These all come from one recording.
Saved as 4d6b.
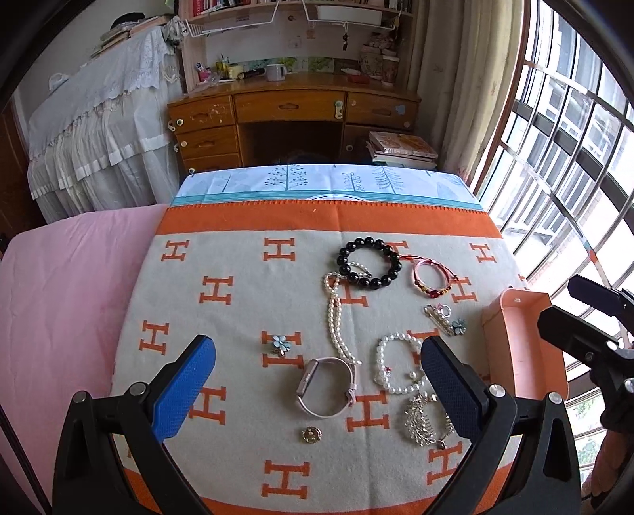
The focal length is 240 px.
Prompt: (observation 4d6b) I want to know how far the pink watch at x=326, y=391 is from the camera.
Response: 23.5 centimetres

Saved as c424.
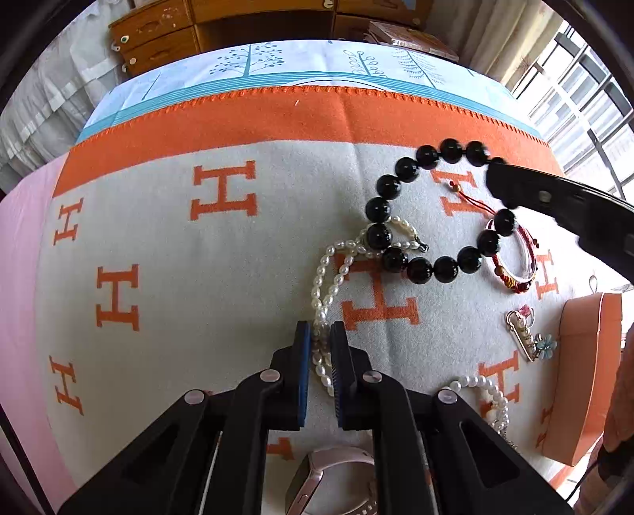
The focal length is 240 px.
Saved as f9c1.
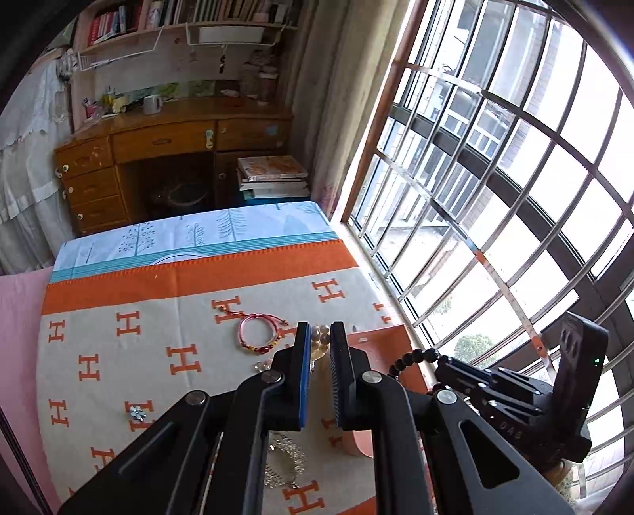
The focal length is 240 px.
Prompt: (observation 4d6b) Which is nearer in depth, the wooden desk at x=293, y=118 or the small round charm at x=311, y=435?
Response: the small round charm

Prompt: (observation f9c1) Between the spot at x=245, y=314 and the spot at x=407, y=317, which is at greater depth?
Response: the spot at x=407, y=317

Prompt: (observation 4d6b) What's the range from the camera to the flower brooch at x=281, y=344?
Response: 25.4 centimetres

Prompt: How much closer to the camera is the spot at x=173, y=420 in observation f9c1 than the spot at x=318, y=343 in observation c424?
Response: 7.0 centimetres

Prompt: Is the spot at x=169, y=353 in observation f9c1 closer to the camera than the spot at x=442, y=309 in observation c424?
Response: no

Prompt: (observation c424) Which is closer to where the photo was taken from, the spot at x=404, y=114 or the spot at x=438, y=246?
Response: the spot at x=438, y=246

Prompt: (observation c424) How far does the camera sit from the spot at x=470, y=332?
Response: 12.7 centimetres

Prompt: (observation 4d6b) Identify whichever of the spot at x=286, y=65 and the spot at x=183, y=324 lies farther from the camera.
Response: the spot at x=286, y=65

